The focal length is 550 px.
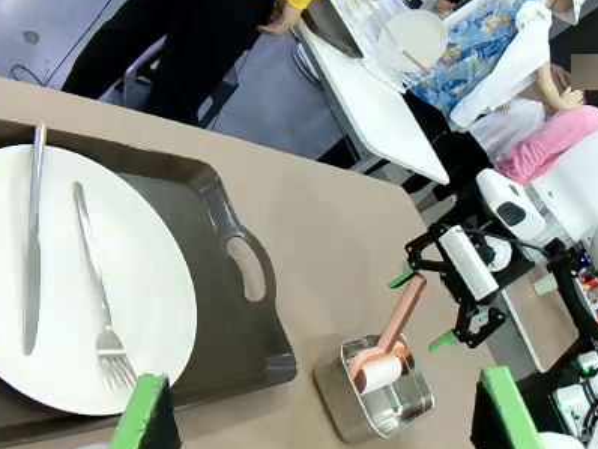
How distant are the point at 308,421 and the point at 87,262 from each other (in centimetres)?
29.9

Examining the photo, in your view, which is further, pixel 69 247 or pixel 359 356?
pixel 359 356

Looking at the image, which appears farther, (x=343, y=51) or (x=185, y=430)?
(x=343, y=51)

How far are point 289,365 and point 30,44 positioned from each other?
5.830ft

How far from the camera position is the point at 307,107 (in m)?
3.196

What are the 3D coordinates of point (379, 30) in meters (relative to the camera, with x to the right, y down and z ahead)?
(0.297, -0.727, 1.944)

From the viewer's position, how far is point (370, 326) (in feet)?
2.653

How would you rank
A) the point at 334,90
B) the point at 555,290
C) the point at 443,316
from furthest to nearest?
1. the point at 555,290
2. the point at 334,90
3. the point at 443,316

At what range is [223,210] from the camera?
0.655 meters

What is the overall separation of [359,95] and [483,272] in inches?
41.17

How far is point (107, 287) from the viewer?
471 millimetres

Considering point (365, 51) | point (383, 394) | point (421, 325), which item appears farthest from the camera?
point (365, 51)

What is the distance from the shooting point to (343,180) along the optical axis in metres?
1.026

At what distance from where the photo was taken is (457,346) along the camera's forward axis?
102.0cm

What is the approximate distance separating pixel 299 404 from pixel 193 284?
181 mm

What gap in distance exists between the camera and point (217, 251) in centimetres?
62.9

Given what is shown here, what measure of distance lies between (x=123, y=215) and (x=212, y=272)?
12.6cm

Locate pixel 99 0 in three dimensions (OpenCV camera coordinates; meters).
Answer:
(-0.933, -1.043, 2.290)

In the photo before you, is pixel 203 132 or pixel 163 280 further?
pixel 203 132

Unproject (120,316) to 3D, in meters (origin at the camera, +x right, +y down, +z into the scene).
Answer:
(-0.159, 0.081, 0.464)

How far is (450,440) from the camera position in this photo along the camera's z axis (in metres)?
0.800

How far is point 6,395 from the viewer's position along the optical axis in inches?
13.72

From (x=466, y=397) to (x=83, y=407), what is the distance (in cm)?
74.7
